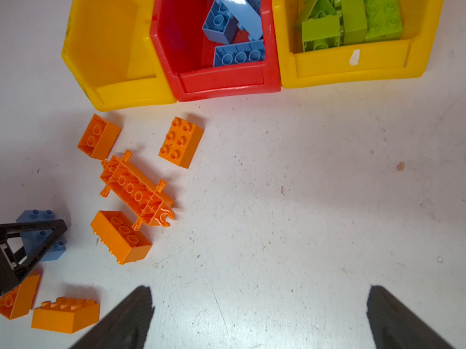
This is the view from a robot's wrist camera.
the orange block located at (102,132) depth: 30.0 centimeters.
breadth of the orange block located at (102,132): 3.9 centimeters.
